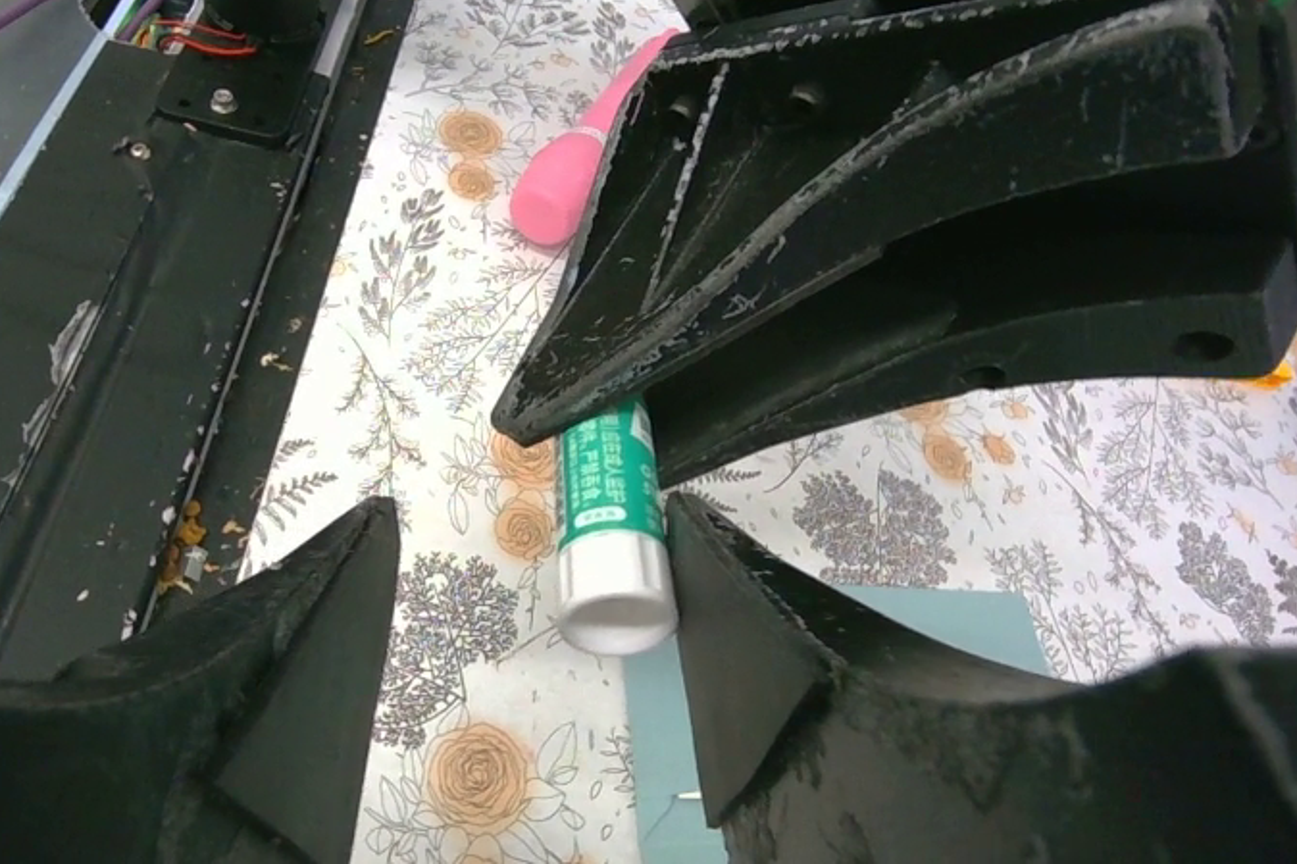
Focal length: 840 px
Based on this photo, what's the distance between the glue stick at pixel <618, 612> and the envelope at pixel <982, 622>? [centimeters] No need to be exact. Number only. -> 36
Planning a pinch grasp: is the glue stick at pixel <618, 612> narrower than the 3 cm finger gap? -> Yes
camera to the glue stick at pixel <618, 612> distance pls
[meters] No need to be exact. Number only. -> 0.13
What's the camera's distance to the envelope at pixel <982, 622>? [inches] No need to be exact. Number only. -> 16
